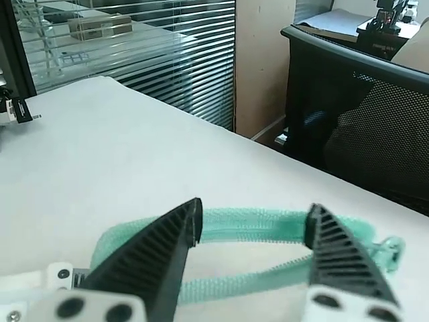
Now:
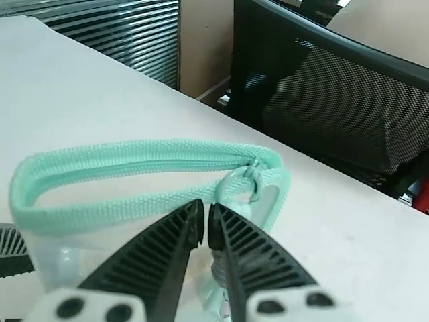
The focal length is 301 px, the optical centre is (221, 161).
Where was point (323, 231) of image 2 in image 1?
[406, 284]
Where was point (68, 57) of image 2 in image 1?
[136, 109]
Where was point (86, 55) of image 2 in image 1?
[152, 107]
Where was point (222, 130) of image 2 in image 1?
[282, 171]
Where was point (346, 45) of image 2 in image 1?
[413, 76]
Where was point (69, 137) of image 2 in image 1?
[137, 184]
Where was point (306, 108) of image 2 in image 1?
[372, 143]
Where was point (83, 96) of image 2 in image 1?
[149, 144]
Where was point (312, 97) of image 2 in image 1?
[378, 131]
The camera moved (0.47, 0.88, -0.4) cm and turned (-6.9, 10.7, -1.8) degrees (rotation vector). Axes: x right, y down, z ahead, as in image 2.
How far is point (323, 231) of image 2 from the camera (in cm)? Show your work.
Same point in image 1: (406, 284)
Lens distortion: small
With the camera's turn undone = (406, 284) rotated by (6.9, -10.7, 1.8) degrees = (328, 239)
Shift in y = 239 - 231 = 8 px, too small to triangulate
Estimated depth ≈ 40.2 cm
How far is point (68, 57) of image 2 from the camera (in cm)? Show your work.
Same point in image 1: (136, 109)
Lens distortion: small
With the camera's turn undone = (136, 109) rotated by (6.9, -10.7, 1.8) degrees = (70, 61)
Shift in y = 61 - 57 = 4 px, too small to triangulate
Estimated depth ≈ 56.2 cm
